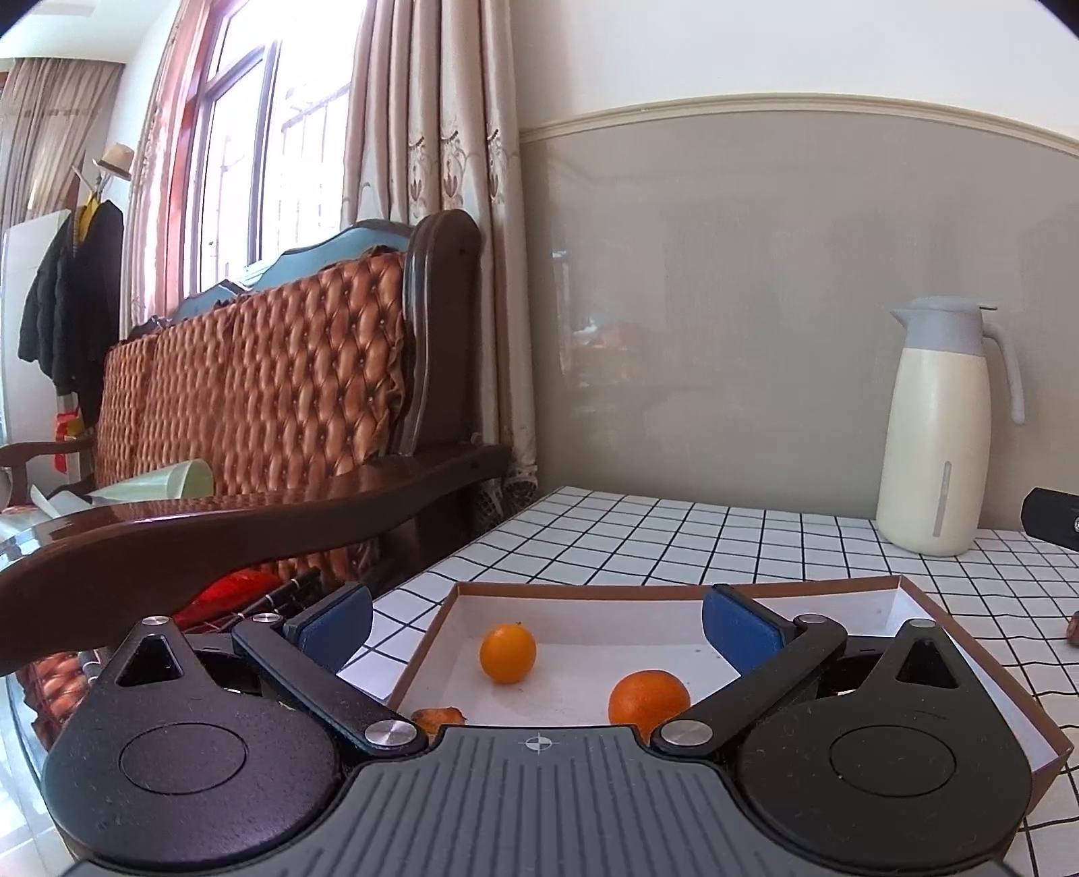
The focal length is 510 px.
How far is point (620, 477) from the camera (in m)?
0.720
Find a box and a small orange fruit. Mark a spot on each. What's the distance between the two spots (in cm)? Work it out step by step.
Box: pixel (593, 635), depth ≈ 32.5 cm
Small orange fruit: pixel (507, 649), depth ≈ 29.2 cm
Difference across the image ≈ 5.6 cm
Depth difference = 32.5 − 29.2 = 3.3 cm
Distance = √(difference across the image² + depth difference²) = √(5.6² + 3.3²) = 6.5 cm
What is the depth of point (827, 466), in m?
0.578
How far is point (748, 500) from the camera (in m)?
0.636
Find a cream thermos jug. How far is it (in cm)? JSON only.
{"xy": [938, 424], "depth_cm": 39.2}
